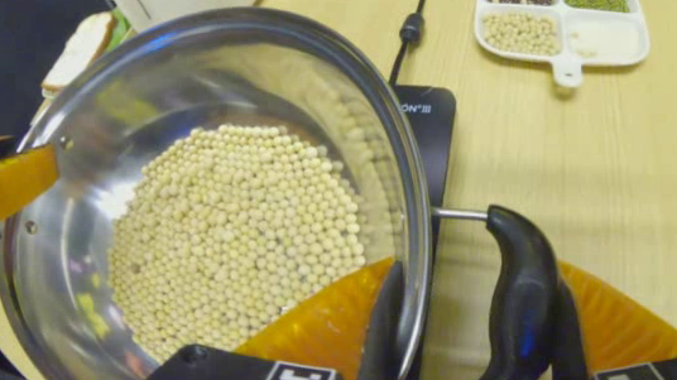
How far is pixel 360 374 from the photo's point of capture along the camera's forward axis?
0.288 feet

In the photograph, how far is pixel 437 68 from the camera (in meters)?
0.317

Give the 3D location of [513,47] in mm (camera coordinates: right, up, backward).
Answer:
(138, 129, -283)

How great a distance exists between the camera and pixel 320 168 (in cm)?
22.6

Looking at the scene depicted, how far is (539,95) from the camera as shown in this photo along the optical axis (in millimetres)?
277

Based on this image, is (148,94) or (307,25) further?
(148,94)

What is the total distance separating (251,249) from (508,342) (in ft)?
0.483

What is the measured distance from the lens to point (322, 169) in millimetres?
225

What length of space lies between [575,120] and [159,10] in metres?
0.393

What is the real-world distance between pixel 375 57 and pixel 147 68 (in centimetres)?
19.8

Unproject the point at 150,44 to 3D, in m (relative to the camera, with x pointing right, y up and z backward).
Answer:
(-0.127, 0.093, -0.226)

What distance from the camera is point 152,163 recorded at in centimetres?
26.3

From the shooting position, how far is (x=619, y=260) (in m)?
0.210

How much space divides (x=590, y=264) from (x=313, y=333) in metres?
0.196

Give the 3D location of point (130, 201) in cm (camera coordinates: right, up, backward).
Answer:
(-14.8, -1.6, -25.9)

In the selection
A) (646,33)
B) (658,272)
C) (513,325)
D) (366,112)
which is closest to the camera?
(513,325)

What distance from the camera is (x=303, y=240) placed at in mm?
209

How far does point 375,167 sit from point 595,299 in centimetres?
10.6

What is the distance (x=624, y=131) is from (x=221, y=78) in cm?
28.7

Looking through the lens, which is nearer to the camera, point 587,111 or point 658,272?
point 658,272

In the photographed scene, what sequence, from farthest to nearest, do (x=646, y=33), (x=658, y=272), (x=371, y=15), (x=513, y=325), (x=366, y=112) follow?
1. (x=371, y=15)
2. (x=646, y=33)
3. (x=658, y=272)
4. (x=366, y=112)
5. (x=513, y=325)

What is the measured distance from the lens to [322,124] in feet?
0.712

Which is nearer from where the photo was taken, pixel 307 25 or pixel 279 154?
pixel 307 25
